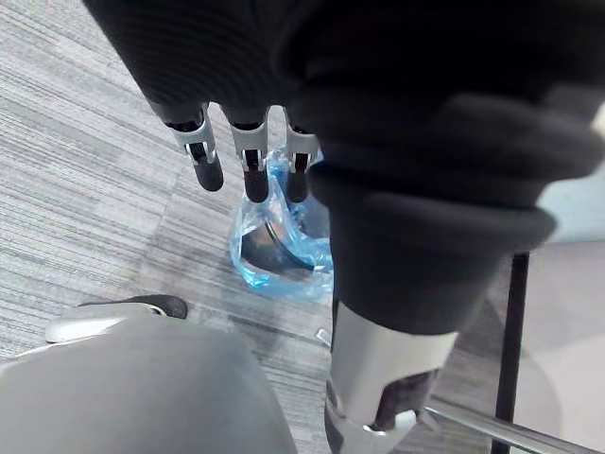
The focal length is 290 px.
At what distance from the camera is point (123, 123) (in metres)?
0.543

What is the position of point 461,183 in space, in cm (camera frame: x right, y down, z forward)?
(2.5, -0.8, 4.7)

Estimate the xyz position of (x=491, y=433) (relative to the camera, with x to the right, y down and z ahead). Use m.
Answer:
(0.313, 0.340, 0.490)

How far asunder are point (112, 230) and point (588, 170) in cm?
61.8

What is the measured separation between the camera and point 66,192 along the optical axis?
1.615 feet

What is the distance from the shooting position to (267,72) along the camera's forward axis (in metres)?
0.061

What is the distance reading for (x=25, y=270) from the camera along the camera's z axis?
0.458 m

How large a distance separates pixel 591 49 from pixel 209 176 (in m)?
0.171

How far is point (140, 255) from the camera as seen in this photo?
1.742 ft

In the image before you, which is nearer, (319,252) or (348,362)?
(348,362)

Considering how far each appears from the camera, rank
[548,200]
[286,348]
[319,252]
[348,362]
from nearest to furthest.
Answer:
[348,362] < [319,252] < [548,200] < [286,348]

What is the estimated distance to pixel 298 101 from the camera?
0.184 feet

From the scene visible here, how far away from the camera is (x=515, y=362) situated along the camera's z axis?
888 millimetres

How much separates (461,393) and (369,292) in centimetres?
98.9

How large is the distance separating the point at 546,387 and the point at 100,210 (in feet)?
3.870

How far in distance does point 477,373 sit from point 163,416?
100.8 cm

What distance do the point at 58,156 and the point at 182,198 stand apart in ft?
0.676

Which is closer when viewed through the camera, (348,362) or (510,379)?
(348,362)

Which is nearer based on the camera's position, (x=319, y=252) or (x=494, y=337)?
(x=319, y=252)

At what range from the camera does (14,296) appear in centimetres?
44.9

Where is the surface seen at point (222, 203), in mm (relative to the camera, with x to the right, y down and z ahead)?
(-186, -69, 609)

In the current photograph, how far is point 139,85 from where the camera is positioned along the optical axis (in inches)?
3.19

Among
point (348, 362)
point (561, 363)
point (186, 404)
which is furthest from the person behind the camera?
point (561, 363)
